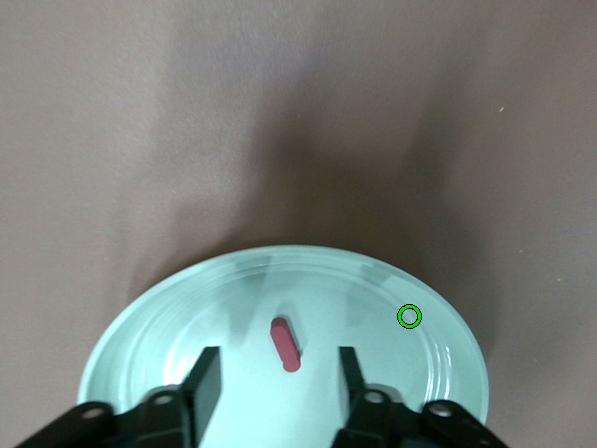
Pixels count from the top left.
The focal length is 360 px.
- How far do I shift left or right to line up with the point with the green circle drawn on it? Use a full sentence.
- The arm's lateral step to align the jaws with the point with the green circle drawn on it is 6.3 centimetres right.
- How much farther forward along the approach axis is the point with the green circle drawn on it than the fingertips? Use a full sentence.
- For the fingertips to be even with the point with the green circle drawn on it, the arm must advance 1.2 centimetres.
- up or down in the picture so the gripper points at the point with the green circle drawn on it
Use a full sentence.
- To be aimed dead at the point with the green circle drawn on it, I should move in my camera view up.
